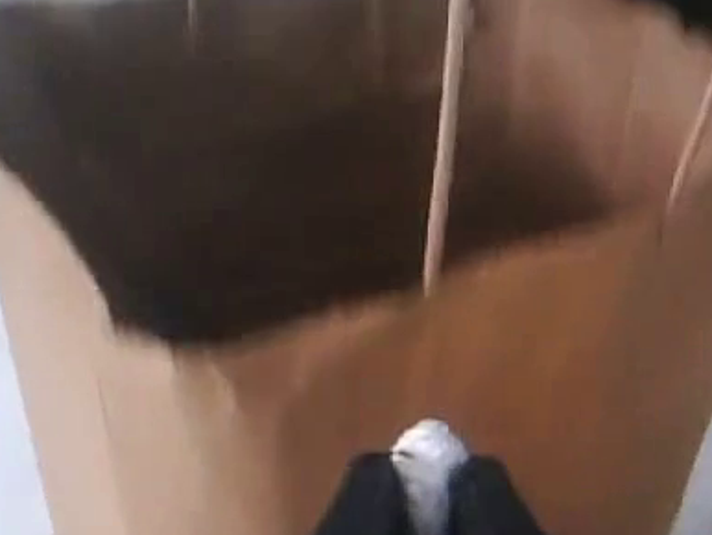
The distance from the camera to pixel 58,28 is 28.8cm.
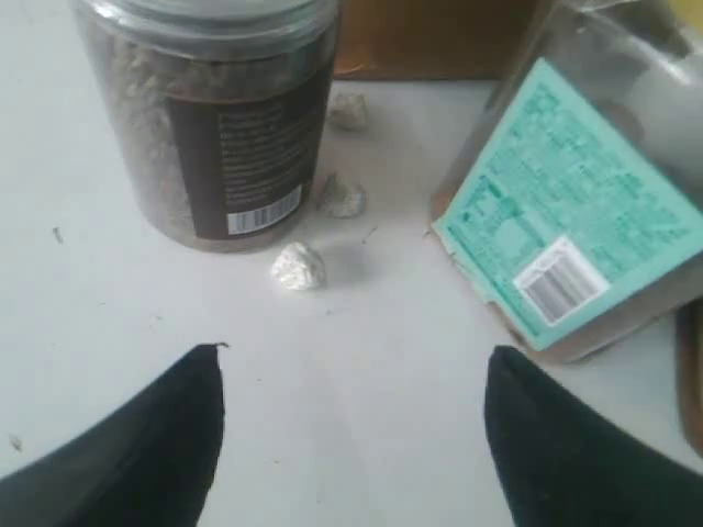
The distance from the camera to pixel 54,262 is 19.7cm.
